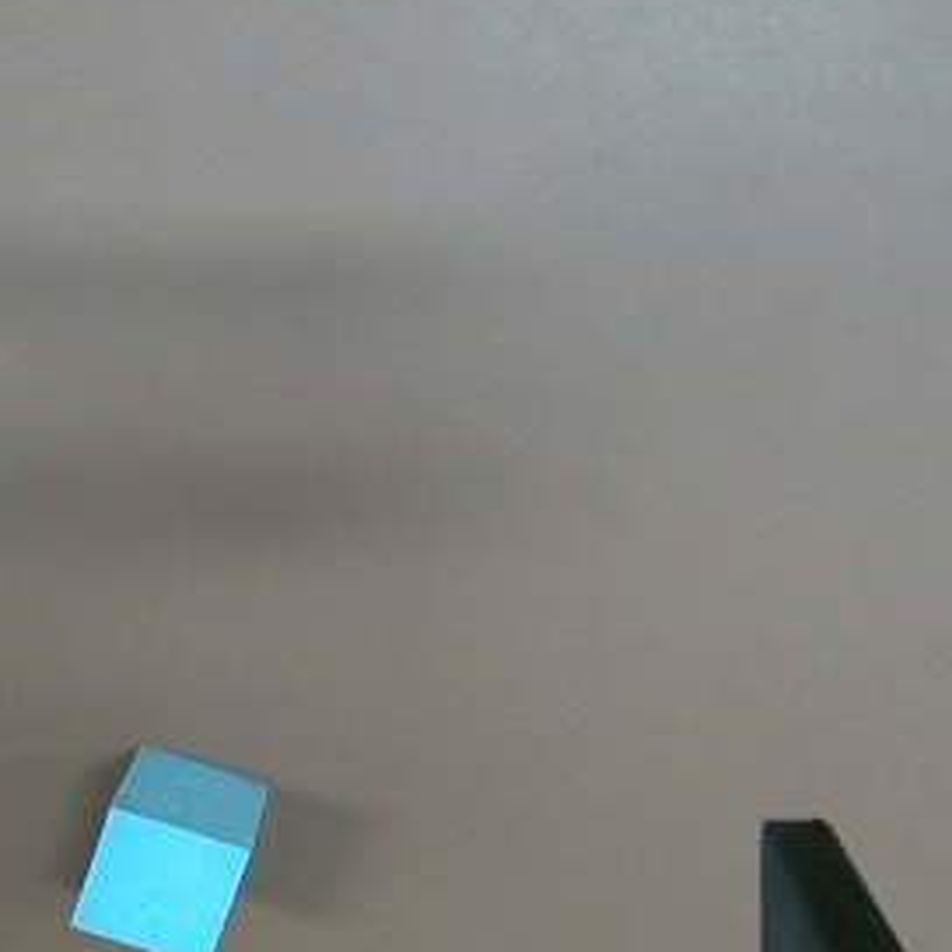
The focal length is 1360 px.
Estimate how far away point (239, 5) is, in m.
0.558
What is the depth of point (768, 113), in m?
0.564
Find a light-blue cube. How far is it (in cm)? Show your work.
Pixel: (180, 834)
Opposite edges: (102, 832), (240, 881)
Size in the image = √((240 − 102)² + (881 − 832)²) = 146 px
Physical size ≈ 6.1 cm
Distance from the camera = focal length × physical size ÷ size in the image = 1360 × 6.1 ÷ 146 = 56.8 cm
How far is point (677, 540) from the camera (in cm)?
59.6
